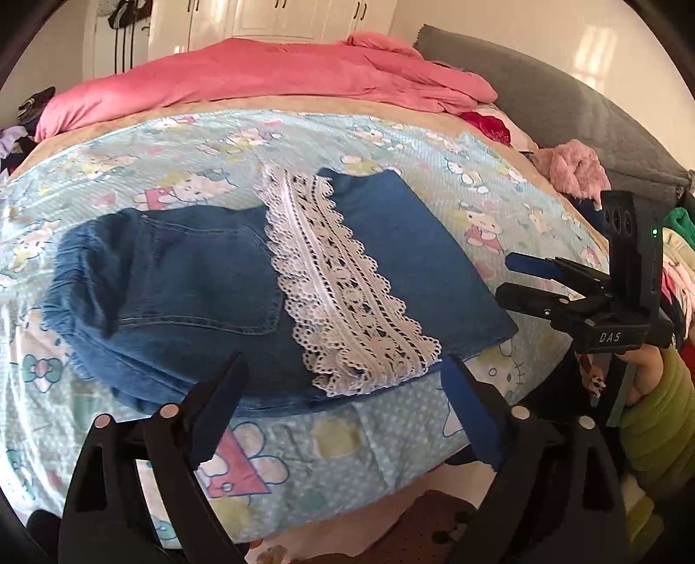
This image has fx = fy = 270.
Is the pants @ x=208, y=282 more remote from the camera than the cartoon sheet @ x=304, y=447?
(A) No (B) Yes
(B)
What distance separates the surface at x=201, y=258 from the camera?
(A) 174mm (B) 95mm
(A)
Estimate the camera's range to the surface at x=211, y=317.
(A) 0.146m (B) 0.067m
(A)
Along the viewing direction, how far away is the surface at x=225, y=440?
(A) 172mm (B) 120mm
(B)
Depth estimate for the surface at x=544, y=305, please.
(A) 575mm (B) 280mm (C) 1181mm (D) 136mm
(D)
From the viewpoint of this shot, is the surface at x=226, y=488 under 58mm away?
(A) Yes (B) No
(B)
